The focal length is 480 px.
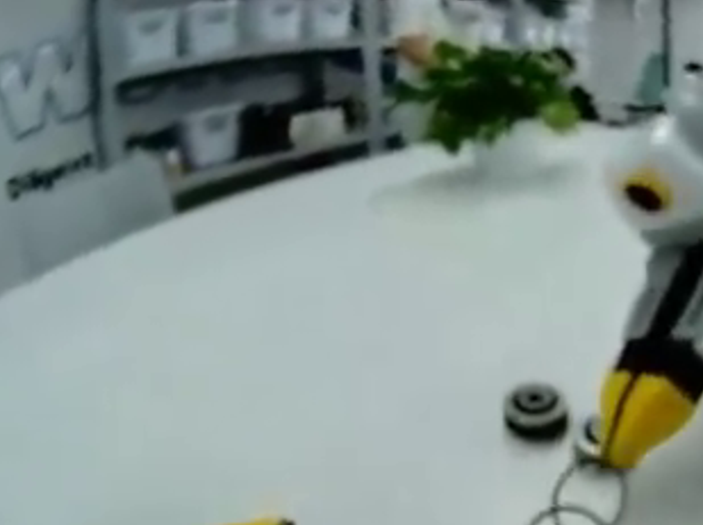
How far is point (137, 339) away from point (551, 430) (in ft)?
1.548

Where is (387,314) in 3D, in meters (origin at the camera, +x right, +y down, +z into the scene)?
(0.036, 0.052, 0.482)

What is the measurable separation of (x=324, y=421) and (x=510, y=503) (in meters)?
0.153

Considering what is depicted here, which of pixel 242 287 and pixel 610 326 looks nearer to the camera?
pixel 610 326

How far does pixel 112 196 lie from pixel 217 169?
1.100 metres

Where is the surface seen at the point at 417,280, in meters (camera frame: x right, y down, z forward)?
(0.075, 0.021, 0.549)

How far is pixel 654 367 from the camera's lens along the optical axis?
0.191m

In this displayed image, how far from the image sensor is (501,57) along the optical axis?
0.871 m

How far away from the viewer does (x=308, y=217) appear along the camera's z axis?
904 millimetres

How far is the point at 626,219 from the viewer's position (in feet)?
0.758

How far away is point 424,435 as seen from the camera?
308 millimetres

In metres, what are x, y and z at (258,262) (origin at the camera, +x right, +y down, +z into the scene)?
(-0.139, -0.002, 0.710)

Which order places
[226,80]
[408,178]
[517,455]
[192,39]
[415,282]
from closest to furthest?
[517,455], [415,282], [408,178], [192,39], [226,80]

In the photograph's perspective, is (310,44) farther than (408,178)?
Yes

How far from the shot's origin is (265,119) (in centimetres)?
242.3

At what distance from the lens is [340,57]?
297.4cm

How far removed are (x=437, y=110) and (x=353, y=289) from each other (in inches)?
21.17

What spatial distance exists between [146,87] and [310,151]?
101.5 cm

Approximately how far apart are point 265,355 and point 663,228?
35.5 cm

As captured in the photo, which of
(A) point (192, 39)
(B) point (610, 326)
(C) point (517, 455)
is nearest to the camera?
(C) point (517, 455)

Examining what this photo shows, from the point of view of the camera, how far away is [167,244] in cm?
92.3

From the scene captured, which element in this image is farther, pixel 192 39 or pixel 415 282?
pixel 192 39

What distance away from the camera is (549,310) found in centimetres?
42.9
